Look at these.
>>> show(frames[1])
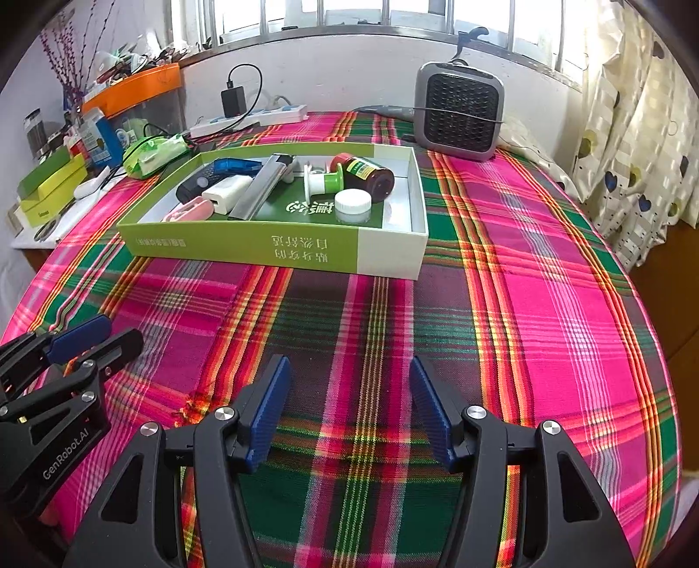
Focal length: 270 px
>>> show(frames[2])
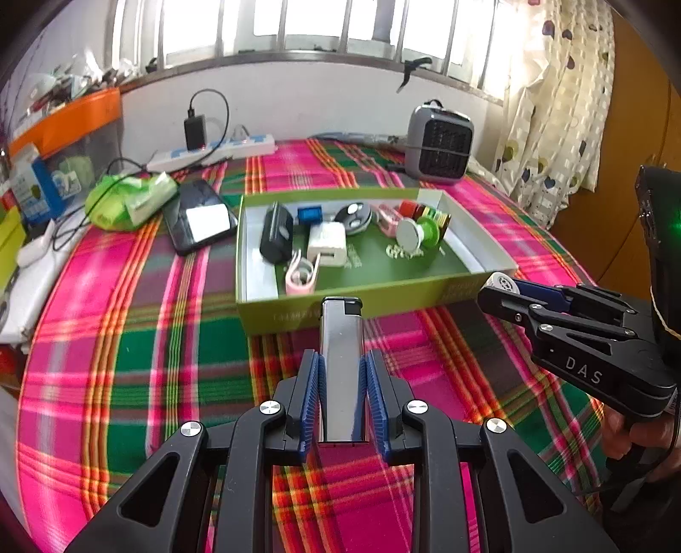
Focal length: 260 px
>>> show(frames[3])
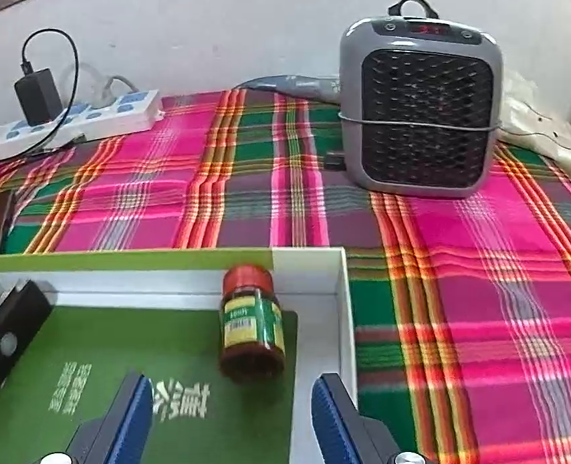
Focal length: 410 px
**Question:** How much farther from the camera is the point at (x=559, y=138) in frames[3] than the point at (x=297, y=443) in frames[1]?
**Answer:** 27.4 centimetres

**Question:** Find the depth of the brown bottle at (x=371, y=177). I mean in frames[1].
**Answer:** 19.2 centimetres

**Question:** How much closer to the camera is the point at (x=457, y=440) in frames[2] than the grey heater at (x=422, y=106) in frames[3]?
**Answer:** 19.4 centimetres

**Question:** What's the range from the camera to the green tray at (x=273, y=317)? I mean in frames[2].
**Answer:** 15.8 centimetres

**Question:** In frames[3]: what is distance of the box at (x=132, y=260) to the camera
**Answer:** 21.9 centimetres

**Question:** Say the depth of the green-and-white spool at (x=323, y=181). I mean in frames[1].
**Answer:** 19.6 centimetres

